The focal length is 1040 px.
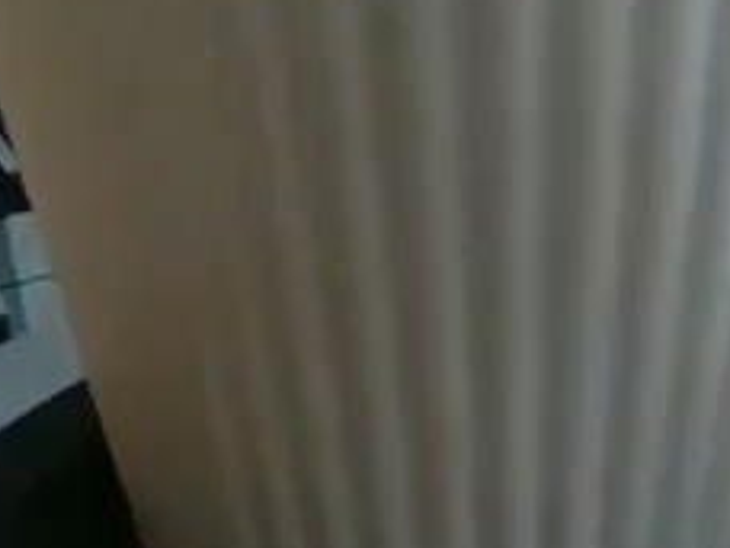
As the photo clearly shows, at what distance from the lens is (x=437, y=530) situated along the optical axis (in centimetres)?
7.0

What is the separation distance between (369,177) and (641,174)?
1.5 centimetres

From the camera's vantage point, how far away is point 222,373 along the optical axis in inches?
2.69

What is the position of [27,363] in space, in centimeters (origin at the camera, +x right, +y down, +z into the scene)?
(-70.7, 18.6, 217.5)

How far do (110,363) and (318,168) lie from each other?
0.027 m

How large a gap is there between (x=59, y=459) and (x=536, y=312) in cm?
4.2

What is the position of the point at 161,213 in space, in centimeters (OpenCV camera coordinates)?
(-1.2, -0.4, 6.4)

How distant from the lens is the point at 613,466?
68 millimetres

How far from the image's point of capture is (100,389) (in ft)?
0.262

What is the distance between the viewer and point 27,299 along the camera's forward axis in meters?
2.208

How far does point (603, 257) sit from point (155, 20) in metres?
0.029

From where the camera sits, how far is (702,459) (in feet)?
0.228

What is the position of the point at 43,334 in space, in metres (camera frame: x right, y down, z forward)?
(-0.698, 0.130, 2.252)

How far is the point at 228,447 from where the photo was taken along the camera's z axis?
0.236 feet

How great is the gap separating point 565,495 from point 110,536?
0.137 feet

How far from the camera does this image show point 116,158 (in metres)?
0.063

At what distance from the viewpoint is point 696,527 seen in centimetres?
7.3

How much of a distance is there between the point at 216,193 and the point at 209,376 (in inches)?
0.56
